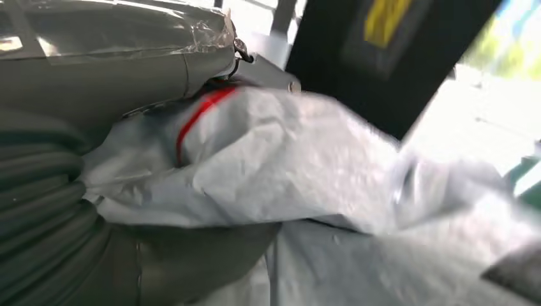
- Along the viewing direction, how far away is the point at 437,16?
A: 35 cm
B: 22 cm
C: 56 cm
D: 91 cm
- B
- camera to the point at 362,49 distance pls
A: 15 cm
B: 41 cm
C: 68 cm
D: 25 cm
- D
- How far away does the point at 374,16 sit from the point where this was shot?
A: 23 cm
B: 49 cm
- A
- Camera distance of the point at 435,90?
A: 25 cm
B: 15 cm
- A
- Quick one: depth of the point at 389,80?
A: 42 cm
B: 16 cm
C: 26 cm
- C
